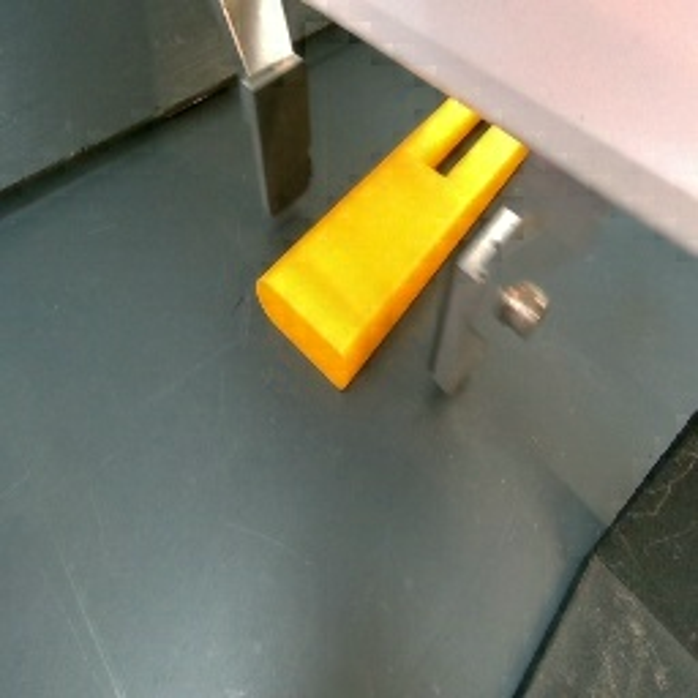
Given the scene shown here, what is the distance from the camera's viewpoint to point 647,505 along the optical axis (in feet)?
0.34

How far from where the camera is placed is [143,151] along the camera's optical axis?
7.46 inches

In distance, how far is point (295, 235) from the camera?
0.17 metres

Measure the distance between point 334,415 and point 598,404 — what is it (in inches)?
3.39

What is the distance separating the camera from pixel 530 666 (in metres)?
0.10

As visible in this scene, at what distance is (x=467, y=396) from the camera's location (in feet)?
0.45

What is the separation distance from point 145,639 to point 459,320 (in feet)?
0.33

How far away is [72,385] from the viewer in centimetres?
13.4

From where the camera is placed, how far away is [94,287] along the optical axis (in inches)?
6.00

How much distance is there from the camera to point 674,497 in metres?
0.10

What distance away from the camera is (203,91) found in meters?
0.20

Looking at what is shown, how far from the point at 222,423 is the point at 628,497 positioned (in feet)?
0.40

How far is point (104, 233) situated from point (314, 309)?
0.309ft

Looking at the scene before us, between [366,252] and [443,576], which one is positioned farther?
[366,252]

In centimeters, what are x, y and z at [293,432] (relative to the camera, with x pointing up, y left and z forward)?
(-1.9, 1.4, 12.9)

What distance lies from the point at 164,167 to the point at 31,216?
0.175 ft

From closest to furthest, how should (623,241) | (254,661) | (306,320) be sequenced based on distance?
(254,661) → (306,320) → (623,241)

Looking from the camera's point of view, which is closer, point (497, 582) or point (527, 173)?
point (497, 582)

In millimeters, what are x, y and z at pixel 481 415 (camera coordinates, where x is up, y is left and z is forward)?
(-16, -44, 134)

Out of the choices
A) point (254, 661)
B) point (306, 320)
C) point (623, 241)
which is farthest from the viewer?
point (623, 241)

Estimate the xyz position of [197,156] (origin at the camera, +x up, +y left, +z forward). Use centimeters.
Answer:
(6.4, 6.4, 18.9)

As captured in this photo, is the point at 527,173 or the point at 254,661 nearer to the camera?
the point at 254,661
